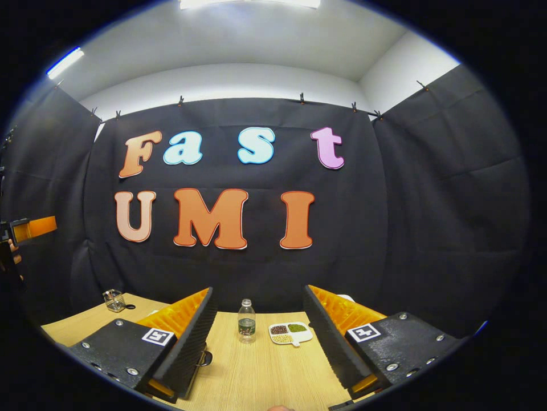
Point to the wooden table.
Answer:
[260,373]

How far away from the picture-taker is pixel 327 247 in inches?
33.32

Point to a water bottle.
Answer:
(246,321)

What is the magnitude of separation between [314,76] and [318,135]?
43.63 inches

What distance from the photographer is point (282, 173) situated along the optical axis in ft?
2.80

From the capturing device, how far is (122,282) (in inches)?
26.84

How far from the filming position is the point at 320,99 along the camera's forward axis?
4.349ft

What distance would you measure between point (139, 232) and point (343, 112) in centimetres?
146.7

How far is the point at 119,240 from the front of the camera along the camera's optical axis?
2.304 ft

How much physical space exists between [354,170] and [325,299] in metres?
0.97

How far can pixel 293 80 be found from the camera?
1296 mm

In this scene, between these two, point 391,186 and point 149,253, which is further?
point 391,186

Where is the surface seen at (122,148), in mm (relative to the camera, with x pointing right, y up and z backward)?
(-916, 413, -785)

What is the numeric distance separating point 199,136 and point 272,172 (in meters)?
0.45

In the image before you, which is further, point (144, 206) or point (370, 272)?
point (370, 272)

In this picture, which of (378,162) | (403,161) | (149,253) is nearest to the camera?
(149,253)

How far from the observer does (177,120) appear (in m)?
0.86

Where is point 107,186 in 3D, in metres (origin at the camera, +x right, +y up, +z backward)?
(-0.971, 0.140, -0.740)

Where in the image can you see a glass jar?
[114, 299]

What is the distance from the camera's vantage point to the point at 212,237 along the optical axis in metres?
0.76
